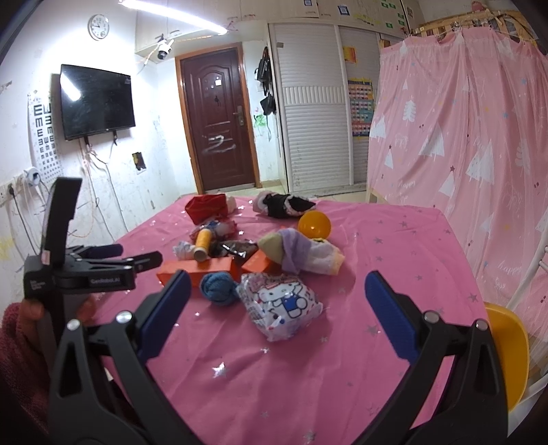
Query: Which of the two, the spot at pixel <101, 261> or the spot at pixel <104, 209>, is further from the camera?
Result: The spot at pixel <104, 209>.
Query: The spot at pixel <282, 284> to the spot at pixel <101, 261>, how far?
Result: Around 0.6 feet.
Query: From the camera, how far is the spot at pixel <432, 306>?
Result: Around 0.5 feet.
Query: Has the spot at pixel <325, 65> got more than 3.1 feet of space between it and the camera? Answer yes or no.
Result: Yes.
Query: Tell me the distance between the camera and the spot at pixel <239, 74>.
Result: Around 7.3 feet.
